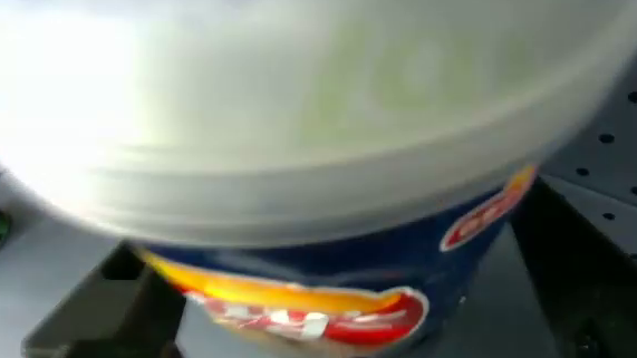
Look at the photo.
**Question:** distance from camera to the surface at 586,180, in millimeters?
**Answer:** Approx. 199 mm

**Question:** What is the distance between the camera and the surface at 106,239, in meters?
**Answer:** Approx. 0.278 m

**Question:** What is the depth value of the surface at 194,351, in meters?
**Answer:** Approx. 0.217 m

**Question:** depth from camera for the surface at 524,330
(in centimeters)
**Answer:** Approx. 20.3 cm

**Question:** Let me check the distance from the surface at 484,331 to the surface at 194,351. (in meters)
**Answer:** Approx. 0.170 m

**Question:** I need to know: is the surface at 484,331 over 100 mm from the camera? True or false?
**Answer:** True

